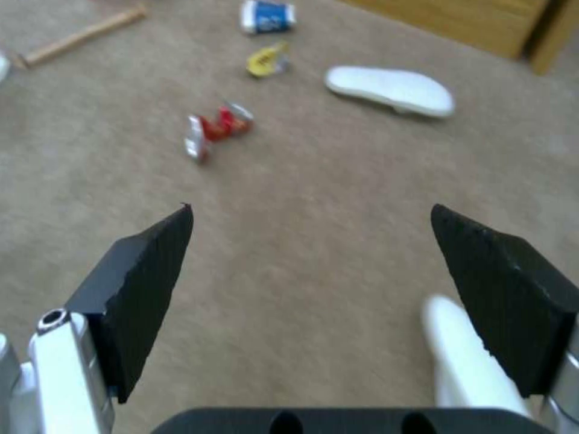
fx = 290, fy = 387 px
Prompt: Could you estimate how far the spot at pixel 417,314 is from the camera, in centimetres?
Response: 37.8 cm from the camera.

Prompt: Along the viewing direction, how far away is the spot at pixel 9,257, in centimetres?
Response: The depth is 37.1 cm.

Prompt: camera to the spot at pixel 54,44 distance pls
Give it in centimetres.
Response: 57.6 cm from the camera.

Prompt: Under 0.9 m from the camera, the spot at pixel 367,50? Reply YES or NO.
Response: YES

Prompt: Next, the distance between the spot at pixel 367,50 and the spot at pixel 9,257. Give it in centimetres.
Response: About 69.7 cm, straight-line.

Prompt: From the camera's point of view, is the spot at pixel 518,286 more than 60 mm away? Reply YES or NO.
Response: YES

